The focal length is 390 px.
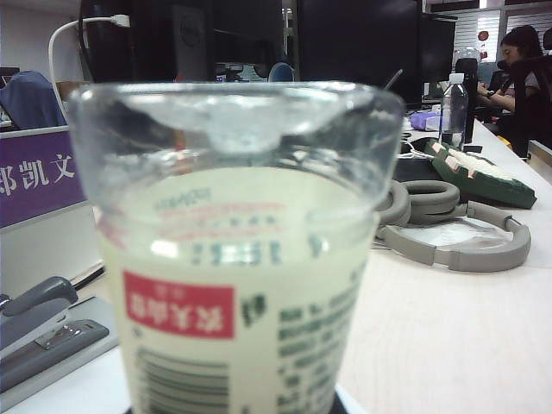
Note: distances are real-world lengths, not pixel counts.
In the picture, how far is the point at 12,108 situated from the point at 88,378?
10.496ft

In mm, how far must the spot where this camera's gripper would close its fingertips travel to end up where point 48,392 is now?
257

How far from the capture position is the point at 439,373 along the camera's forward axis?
0.276 meters

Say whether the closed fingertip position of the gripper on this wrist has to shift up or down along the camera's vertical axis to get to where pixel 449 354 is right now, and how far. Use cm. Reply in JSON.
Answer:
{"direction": "down", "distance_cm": 7.2}

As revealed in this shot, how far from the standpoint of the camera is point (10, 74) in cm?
420.1

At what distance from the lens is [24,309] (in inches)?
11.37

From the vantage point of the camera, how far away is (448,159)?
2.298 feet

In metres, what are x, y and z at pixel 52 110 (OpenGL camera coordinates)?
(-1.663, 0.700, -2.831)

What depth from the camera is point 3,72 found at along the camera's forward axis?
419.4 cm

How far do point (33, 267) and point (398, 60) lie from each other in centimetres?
119.6

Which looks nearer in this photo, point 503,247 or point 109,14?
point 503,247

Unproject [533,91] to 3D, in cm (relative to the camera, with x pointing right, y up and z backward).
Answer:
(119.6, 55.6, -187.8)

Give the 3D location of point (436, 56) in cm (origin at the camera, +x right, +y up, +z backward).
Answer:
(90.6, 89.5, -232.4)

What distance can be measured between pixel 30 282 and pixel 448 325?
404 millimetres

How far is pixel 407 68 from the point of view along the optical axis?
1306 millimetres

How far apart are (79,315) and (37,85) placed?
3.027m

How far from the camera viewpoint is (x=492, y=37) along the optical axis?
221.14 inches

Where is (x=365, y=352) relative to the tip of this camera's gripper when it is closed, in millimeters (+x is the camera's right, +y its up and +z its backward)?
(72, -73, -207)

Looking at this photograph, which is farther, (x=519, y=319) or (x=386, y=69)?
(x=386, y=69)

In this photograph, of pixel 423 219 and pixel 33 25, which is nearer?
pixel 423 219

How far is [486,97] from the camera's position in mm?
2666

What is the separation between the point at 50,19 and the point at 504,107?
22.016 ft

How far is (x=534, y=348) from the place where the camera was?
29.6cm

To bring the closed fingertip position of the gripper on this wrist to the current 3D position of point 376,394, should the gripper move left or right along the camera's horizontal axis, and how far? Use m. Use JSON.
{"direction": "right", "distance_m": 0.071}

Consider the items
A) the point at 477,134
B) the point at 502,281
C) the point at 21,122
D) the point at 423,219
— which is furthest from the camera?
the point at 21,122

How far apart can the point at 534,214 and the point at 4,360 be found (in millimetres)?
653

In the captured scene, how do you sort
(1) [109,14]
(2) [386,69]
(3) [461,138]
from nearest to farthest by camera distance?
(1) [109,14] → (3) [461,138] → (2) [386,69]
